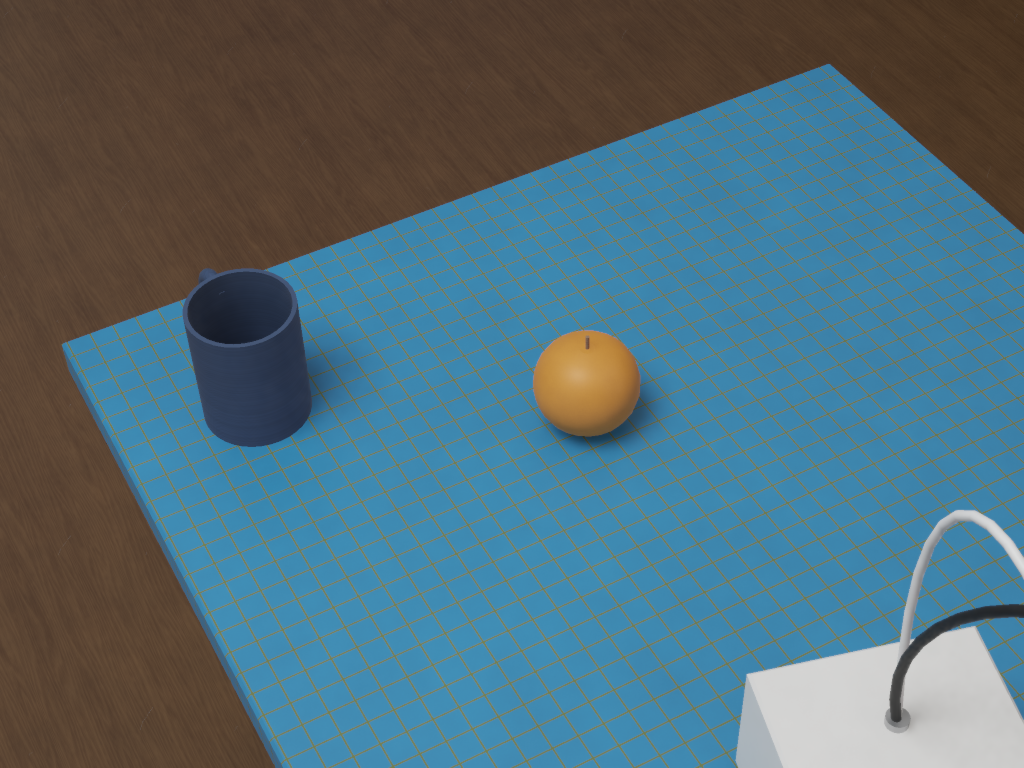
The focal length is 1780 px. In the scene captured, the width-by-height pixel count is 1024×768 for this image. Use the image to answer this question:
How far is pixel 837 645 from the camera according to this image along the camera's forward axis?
3.392ft

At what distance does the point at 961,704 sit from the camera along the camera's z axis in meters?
0.902

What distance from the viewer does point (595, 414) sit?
3.651 ft

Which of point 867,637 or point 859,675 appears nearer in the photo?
point 859,675

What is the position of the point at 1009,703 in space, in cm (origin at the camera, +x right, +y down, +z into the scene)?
(25.3, 16.2, 90.2)

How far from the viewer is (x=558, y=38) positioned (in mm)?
2596

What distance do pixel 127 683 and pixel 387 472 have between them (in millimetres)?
804

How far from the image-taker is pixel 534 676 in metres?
1.023

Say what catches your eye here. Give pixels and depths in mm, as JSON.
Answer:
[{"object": "mug", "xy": [251, 374], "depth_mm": 1104}]

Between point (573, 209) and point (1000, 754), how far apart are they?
564mm

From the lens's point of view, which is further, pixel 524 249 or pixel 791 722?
pixel 524 249

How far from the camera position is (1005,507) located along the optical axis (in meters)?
1.103

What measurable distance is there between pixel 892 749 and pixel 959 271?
469mm

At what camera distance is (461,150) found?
7.941 feet

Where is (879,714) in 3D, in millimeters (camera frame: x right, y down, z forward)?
(186, 167, 899)

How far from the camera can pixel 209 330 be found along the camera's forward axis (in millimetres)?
1151

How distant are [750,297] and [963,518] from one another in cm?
48.7

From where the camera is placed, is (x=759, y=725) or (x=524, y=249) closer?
(x=759, y=725)
